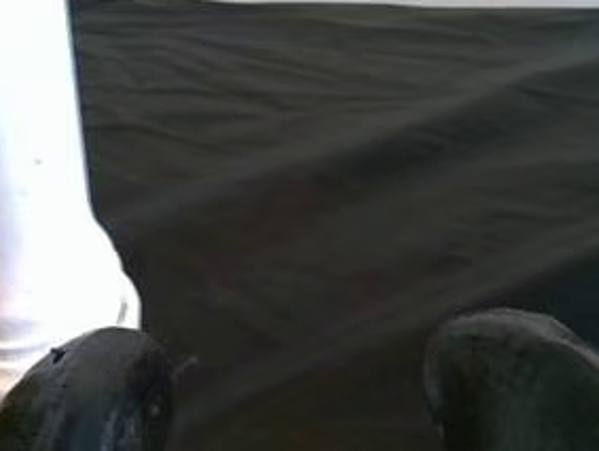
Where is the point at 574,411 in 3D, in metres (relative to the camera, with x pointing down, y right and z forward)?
(0.016, 0.024, 0.075)

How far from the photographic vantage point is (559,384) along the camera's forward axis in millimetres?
79

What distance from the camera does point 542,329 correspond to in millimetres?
90

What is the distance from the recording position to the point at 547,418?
77 mm

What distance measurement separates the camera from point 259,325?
252mm

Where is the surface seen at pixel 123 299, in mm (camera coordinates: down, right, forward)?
(17, -40, 192)

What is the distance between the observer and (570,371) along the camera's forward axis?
0.080m

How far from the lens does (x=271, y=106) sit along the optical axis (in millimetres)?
419

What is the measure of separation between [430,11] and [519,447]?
48.4 centimetres

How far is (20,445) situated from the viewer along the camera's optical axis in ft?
0.221

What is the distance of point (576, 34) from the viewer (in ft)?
1.706

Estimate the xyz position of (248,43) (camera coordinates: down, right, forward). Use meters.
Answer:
(-0.104, -0.030, 0.499)

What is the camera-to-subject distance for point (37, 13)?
0.161 meters

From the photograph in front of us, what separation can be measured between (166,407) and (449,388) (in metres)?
0.032
